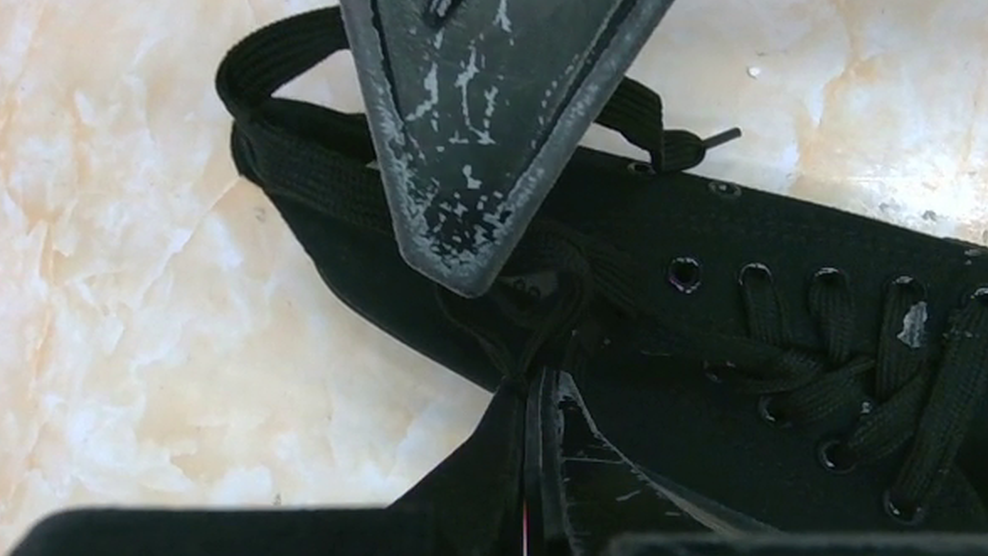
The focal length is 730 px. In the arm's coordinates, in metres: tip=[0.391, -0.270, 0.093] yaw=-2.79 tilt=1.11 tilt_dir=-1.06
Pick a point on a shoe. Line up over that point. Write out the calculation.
Shoe: pixel (845, 373)
Going straight down, the gripper lands at: (617, 412)
Error right in the picture ≈ 0.060 m
Error up in the picture ≈ 0.005 m
Picture right, in the arm's axes = (cos(yaw), sin(yaw)) = (cos(-2.79), sin(-2.79)) = (-0.939, -0.344)
Picture up, in the arm's axes = (-sin(yaw), cos(yaw)) = (0.344, -0.939)
Move = error right * picture right + error up * picture up = 0.060 * (-0.939, -0.344) + 0.005 * (0.344, -0.939) = (-0.055, -0.025) m
New position = tip + move = (0.391, -0.270) + (-0.055, -0.025) = (0.336, -0.295) m
Length of the move = sqrt((-0.055)^2 + (-0.025)^2) = 0.060 m
Lined up already (within 0.02 m)? 0.060 >= 0.02, so no
